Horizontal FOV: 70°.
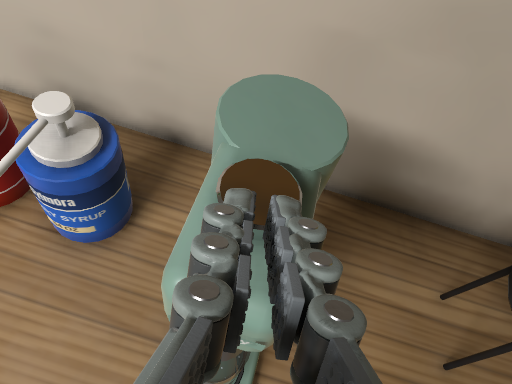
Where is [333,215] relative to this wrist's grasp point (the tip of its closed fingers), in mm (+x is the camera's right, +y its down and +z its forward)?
(147, 28, 551)

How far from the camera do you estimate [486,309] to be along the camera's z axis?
2.090 ft

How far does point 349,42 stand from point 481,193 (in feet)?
1.22

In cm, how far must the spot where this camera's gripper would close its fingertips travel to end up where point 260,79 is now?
18.5

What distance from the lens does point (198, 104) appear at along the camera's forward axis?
0.65 metres

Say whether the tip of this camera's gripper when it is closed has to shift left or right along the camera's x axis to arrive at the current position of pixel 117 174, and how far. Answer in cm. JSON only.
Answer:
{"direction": "left", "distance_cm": 19.8}

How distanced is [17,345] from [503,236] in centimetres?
84.6

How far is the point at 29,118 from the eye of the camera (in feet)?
2.35

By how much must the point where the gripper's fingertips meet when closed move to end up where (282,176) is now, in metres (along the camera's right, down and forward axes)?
(0.015, -0.026, 0.074)

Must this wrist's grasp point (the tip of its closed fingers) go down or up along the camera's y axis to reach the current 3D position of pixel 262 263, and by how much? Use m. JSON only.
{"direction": "down", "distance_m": 0.023}

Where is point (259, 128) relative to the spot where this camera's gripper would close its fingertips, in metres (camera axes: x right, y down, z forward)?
(0.001, -0.063, 0.117)

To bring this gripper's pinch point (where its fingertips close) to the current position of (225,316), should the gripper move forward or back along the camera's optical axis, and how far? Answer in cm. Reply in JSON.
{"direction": "back", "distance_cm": 6.1}

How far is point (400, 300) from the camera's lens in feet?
2.04

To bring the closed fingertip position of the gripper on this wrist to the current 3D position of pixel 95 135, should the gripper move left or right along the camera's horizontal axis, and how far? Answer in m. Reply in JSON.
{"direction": "left", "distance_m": 0.215}

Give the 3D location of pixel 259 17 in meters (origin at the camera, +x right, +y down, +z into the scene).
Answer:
(0.005, -0.237, 0.496)

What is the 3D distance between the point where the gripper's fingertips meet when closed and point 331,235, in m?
0.55

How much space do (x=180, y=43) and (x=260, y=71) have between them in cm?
13.0

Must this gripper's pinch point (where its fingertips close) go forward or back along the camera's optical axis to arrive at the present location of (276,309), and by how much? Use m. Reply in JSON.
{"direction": "back", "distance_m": 0.038}

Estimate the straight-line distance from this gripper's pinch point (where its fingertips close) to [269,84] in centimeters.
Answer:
18.1

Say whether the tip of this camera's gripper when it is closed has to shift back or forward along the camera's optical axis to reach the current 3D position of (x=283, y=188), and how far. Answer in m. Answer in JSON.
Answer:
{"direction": "forward", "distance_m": 0.069}
